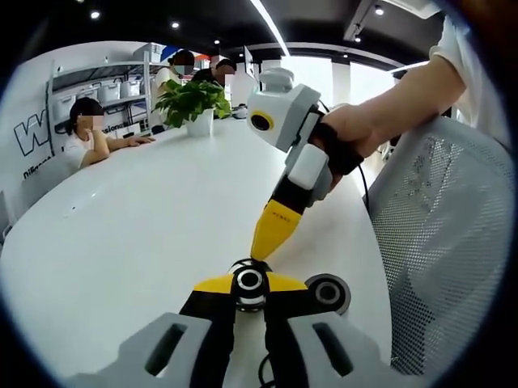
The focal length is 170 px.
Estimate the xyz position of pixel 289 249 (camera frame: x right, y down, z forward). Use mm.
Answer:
(35, 55, 170)

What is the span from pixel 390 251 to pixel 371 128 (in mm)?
146

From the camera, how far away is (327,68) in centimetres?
396.9

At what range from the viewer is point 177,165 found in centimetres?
40.2

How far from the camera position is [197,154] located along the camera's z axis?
0.474 meters

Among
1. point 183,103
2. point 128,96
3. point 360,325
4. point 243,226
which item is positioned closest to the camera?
point 360,325

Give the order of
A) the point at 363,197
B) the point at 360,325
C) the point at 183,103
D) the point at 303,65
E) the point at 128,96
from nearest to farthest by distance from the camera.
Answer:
the point at 360,325 → the point at 363,197 → the point at 183,103 → the point at 128,96 → the point at 303,65

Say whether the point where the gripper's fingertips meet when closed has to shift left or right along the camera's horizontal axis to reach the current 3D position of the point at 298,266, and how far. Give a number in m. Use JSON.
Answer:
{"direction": "right", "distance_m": 0.037}

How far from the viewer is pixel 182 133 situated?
3.053ft

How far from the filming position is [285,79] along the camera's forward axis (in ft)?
0.474

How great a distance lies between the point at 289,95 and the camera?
141 millimetres

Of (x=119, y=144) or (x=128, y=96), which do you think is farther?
(x=128, y=96)

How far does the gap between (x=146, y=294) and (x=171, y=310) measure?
3.3 centimetres

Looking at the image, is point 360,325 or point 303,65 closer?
point 360,325

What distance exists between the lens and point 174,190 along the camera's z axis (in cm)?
28.8

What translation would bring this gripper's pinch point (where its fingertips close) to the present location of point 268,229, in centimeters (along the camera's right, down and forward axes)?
(0.6, -3.5, 0.9)

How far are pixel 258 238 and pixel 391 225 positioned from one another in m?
0.183

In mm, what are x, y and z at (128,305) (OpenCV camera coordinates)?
(-118, 101, 101)

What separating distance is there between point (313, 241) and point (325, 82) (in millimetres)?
5895

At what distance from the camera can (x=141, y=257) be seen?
155mm

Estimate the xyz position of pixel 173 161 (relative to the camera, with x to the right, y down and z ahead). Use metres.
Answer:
(-0.234, -0.102, 0.442)

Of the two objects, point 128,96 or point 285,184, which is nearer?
point 285,184

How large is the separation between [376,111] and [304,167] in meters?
0.121

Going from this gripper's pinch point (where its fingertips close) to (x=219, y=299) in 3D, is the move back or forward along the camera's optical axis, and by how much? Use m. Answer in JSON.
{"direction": "back", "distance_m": 0.041}

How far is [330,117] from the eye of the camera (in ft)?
0.483

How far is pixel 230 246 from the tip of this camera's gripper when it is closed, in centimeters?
6.7

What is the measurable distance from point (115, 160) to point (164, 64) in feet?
8.366
